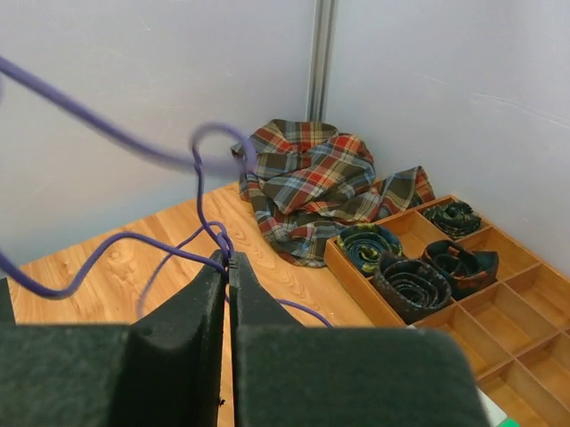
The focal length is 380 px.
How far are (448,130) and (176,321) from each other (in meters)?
0.673

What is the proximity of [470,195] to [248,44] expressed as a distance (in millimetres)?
474

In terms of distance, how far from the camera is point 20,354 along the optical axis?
30 millimetres

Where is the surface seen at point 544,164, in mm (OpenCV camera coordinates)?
(358, -69, 566)

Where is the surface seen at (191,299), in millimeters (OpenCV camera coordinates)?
(-23, 21, 92)

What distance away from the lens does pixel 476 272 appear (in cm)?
56.5

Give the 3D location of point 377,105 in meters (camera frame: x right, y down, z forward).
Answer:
(0.176, -0.210, 0.762)

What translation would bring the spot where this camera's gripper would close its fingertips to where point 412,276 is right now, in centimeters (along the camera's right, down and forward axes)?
(19.7, 6.8, 40.3)

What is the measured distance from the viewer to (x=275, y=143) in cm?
79.7

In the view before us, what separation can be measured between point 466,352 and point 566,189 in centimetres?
26.2

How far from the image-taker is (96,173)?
65.1cm

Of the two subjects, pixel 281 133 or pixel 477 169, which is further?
pixel 281 133

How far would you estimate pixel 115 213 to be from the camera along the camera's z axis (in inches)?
28.30

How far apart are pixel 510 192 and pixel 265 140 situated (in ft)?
1.454

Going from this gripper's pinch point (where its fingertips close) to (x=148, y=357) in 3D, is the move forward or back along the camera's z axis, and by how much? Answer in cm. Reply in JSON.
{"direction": "back", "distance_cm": 10.9}

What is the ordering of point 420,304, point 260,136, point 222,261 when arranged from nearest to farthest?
point 222,261 → point 420,304 → point 260,136

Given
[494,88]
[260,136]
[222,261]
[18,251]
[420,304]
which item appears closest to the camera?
[222,261]

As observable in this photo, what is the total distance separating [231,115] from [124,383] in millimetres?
769

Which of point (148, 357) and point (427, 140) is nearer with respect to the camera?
point (148, 357)

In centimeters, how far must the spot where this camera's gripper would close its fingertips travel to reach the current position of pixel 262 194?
58.0

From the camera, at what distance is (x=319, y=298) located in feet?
1.925

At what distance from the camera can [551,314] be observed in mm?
576

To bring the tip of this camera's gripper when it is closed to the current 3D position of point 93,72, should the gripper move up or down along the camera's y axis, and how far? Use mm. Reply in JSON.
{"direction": "up", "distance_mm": 238}

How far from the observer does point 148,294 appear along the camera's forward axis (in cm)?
57.4

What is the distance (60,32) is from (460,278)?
64.3cm

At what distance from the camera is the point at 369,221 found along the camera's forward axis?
66.6 centimetres

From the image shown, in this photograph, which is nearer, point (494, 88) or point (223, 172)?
point (494, 88)
